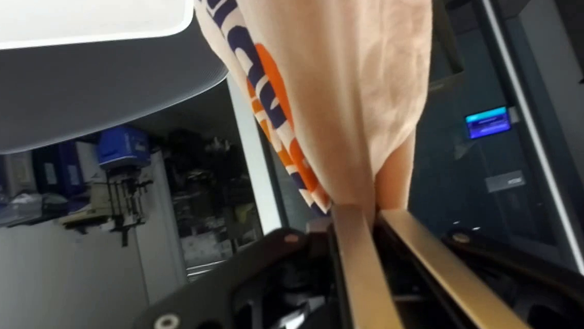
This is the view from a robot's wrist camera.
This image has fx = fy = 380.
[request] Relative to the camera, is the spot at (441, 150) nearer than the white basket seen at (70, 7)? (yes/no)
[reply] No.
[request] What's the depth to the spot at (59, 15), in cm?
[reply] 30.5 cm from the camera.
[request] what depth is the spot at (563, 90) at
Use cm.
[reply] Depth: 236.6 cm.
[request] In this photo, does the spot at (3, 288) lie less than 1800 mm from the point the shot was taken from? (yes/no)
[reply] No.
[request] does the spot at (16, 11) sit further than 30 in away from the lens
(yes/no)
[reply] No.
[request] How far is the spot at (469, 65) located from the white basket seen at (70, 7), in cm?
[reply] Approximately 311.7 cm.
